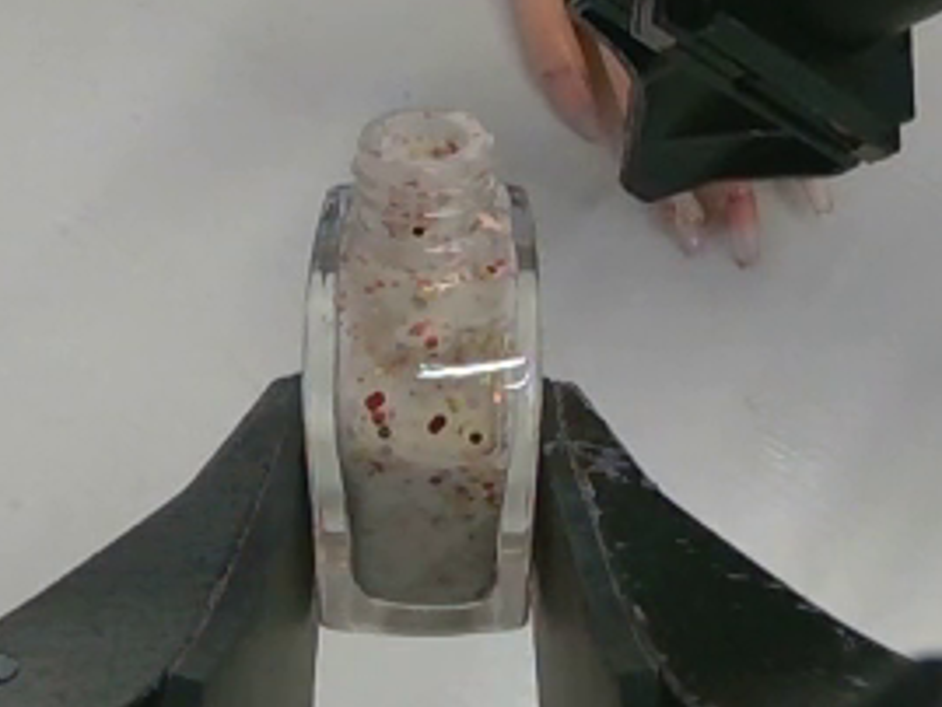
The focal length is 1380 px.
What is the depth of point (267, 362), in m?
0.427
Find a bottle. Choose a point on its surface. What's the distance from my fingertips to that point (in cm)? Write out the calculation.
Where the fingertips would meet: pixel (430, 410), depth ≈ 14.9 cm
Bottle: pixel (425, 264), depth ≈ 11.9 cm
Ahead = object depth - fingertip depth = 11.9 - 14.9 = -3.0 cm
Right of the fingertips ≈ 0.0 cm
Down from the fingertips ≈ -1.6 cm
Total distance = sqrt(ahead^2 + right^2 + down^2) = sqrt((-3.0)^2 + 0.0^2 + (-1.6)^2) = 3.4 cm
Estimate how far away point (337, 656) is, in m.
0.382
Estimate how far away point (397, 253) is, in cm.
11.9
